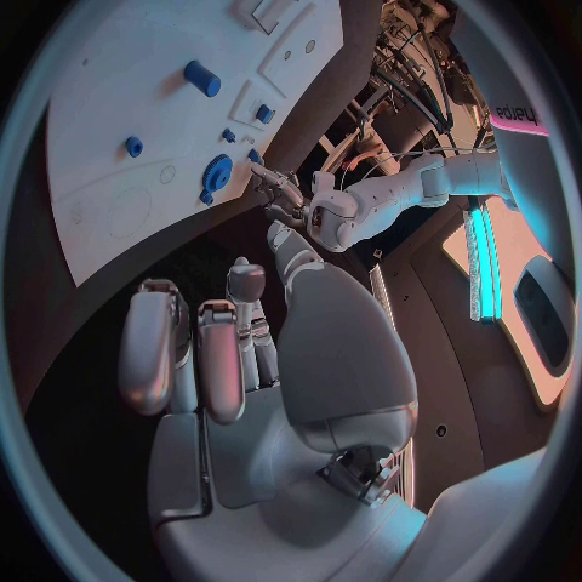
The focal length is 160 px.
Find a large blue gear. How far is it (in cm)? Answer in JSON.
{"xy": [217, 175], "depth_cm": 23.3}
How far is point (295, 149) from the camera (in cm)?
47.9
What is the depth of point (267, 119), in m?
0.203
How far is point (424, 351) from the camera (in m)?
1.185
